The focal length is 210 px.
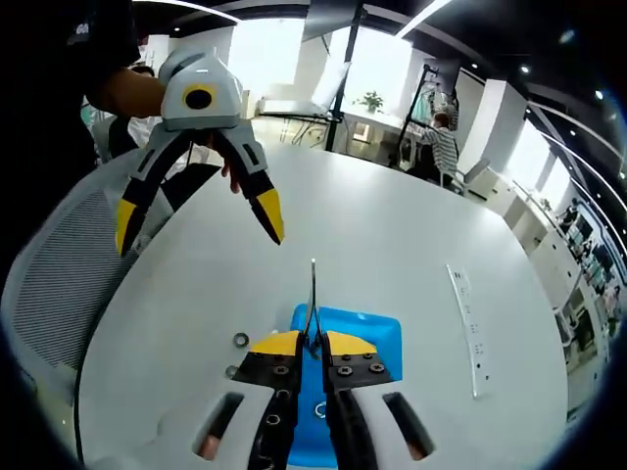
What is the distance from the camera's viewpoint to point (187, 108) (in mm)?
126

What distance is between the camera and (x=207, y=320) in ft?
0.723

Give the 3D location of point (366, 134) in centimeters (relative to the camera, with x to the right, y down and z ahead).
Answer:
(88.1, -178.0, 312.0)

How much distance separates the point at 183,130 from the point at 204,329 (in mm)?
223

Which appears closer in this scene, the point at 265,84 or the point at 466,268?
the point at 466,268

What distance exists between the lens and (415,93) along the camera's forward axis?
1.282 m

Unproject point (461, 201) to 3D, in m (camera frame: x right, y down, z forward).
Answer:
(0.591, -0.154, 0.671)

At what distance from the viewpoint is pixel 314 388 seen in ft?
0.611

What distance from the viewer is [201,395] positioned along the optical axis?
0.498 feet

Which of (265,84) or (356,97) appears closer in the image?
(356,97)

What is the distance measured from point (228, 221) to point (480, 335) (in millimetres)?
513

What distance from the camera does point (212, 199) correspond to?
0.394 metres

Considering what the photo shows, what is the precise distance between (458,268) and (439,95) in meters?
1.715

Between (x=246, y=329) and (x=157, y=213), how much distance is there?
0.282m

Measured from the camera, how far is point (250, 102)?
10.818 ft

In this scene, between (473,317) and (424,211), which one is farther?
(424,211)

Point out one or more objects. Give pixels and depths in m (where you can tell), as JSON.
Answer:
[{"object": "container", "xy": [376, 338], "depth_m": 0.230}, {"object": "tweezers", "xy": [314, 290]}]

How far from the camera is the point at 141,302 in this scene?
206mm
